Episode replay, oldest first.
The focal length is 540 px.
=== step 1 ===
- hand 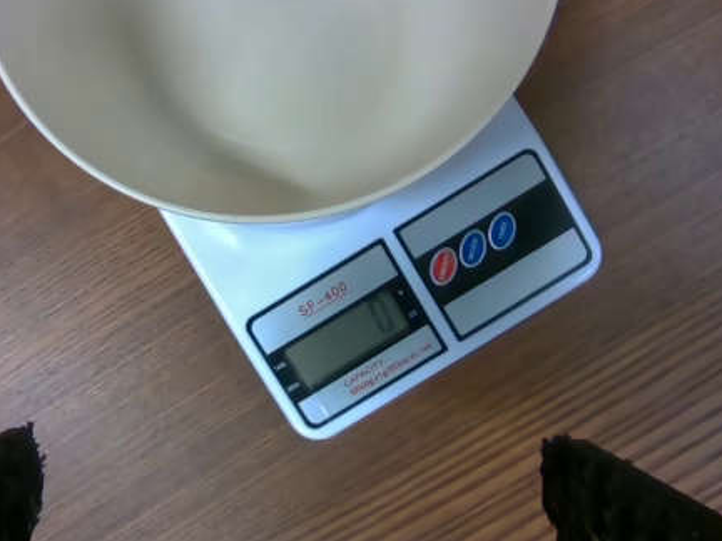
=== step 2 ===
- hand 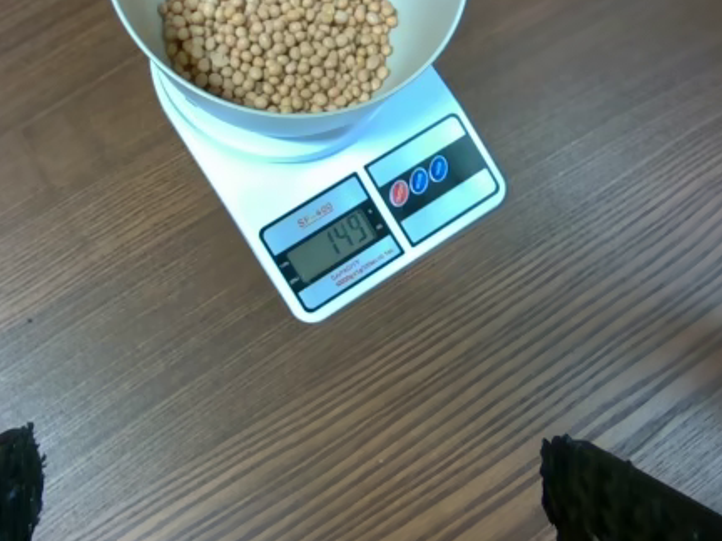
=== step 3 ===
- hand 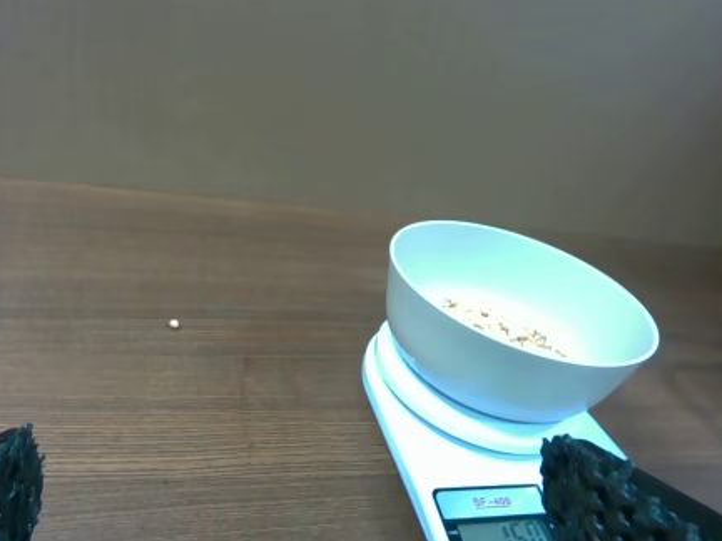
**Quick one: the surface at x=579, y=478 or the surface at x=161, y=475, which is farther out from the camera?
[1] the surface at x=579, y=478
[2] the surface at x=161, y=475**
[2] the surface at x=161, y=475

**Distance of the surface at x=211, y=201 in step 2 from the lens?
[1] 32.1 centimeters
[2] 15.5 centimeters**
[1] 32.1 centimeters

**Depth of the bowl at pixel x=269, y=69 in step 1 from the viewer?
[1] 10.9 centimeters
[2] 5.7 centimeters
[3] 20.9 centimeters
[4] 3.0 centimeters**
[3] 20.9 centimeters

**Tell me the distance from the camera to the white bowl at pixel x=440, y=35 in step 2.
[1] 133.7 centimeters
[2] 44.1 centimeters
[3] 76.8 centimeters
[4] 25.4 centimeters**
[4] 25.4 centimeters

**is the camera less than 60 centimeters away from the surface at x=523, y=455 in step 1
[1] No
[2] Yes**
[2] Yes

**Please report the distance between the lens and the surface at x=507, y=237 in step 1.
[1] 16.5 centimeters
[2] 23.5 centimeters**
[2] 23.5 centimeters

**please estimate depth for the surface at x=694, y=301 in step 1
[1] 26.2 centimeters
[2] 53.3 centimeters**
[1] 26.2 centimeters

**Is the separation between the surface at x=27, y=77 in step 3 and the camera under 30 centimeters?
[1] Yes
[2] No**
[2] No

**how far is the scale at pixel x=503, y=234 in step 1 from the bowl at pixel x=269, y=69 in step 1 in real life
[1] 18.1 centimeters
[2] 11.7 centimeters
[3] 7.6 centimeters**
[2] 11.7 centimeters

